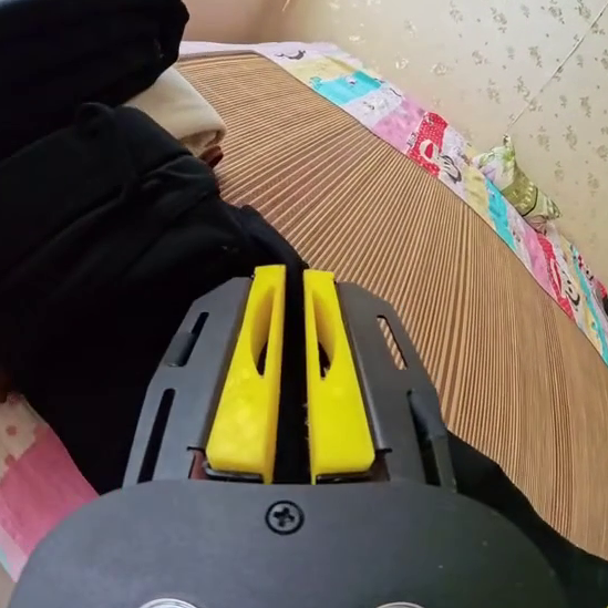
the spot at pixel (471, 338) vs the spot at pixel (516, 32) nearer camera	the spot at pixel (471, 338)
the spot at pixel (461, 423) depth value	389 millimetres
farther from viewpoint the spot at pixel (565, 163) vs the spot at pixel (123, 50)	the spot at pixel (565, 163)
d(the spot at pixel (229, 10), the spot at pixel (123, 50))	1575 millimetres
